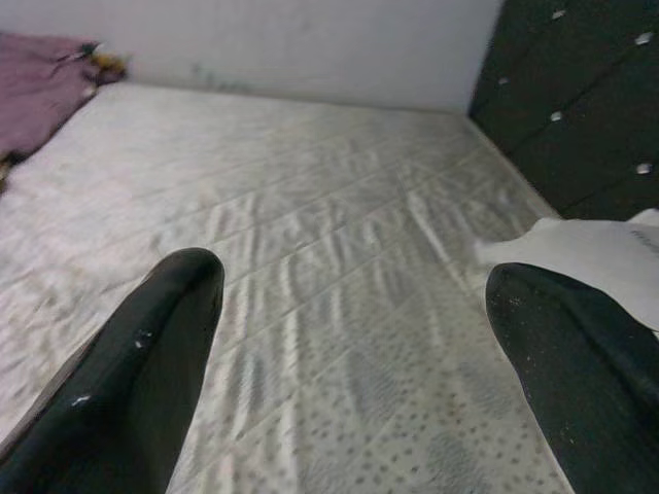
**Question:** From where this photo was taken, how far away is the spot at (150, 127), in mm? Roughly is fine.
**Answer:** 1016

**Question:** Now find how far the spot at (320, 209) is from the spot at (189, 452). Give it in mm. Roughly is fine.
**Answer:** 503

**Question:** Could you check which is nearer to the camera, the spot at (189, 452) or the spot at (274, 354)?
**Answer:** spot at (189, 452)

**Question:** Can you tell me which is farther away, the spot at (320, 209) or the spot at (450, 188)?
**Answer:** spot at (450, 188)

**Question:** Is it more than 300 mm from the camera to the spot at (83, 320)?
**Answer:** Yes

**Question:** Is the spot at (337, 138) less than 470 mm from the camera?
**Answer:** No

